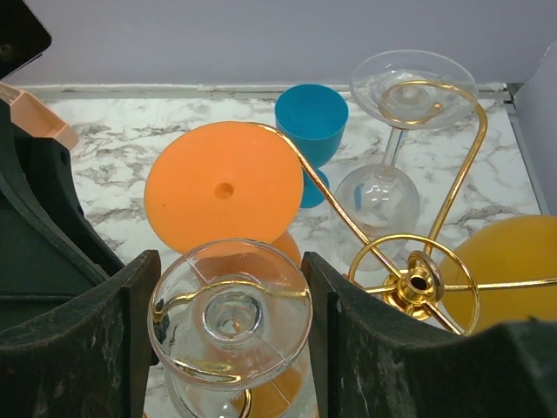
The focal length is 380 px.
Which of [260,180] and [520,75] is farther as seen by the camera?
[520,75]

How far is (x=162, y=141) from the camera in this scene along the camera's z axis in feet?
2.043

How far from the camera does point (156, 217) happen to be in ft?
0.543

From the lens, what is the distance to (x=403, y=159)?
604 millimetres

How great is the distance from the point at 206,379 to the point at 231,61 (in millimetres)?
628

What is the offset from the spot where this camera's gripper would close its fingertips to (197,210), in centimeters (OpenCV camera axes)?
(-1.9, -1.9, 2.0)

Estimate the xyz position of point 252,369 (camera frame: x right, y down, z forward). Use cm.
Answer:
(-0.8, 4.9, 11.3)

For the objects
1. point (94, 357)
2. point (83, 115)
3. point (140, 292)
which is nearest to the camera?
point (94, 357)

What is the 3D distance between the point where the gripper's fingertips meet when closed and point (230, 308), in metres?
0.028

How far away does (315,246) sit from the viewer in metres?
0.532

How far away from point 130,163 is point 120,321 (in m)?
0.558

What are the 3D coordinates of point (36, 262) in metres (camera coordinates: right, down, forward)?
(-0.091, 0.020, 0.134)

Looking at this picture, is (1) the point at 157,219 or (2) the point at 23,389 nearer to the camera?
(2) the point at 23,389

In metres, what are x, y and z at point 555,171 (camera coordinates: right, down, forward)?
(0.410, -0.055, 0.594)

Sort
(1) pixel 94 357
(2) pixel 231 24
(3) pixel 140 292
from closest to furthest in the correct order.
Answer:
(1) pixel 94 357, (3) pixel 140 292, (2) pixel 231 24

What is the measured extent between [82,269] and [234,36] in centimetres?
56.6

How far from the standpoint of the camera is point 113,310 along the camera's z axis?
0.089 meters

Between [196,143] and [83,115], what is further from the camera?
[83,115]

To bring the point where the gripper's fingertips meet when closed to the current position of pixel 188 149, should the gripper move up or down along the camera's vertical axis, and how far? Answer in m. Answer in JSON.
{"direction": "up", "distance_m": 0.049}

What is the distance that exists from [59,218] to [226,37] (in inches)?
20.74

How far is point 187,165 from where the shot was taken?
0.178 metres

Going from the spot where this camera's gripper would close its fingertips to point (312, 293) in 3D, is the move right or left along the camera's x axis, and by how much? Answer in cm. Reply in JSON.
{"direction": "right", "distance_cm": 2.9}

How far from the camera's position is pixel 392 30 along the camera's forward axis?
604mm

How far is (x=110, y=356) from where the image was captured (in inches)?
3.39

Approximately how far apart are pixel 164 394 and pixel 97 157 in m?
0.389

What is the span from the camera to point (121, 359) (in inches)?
3.67

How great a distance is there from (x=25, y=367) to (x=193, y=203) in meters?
0.120
